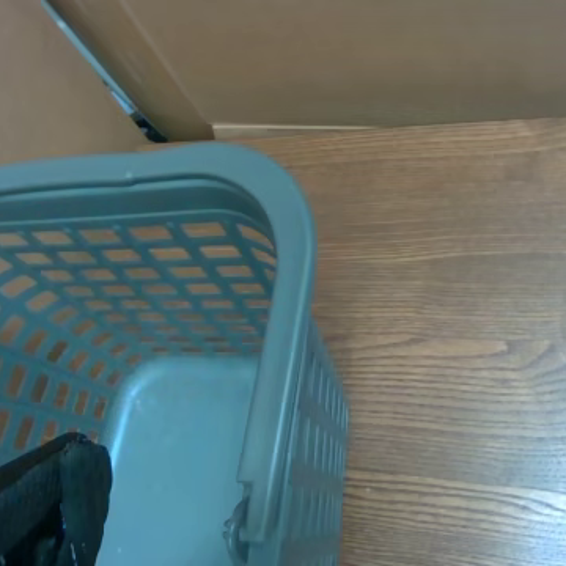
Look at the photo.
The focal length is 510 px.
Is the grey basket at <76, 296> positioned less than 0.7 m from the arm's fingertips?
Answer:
yes
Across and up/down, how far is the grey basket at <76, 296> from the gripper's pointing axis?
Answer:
left by 0.206 m, down by 0.108 m
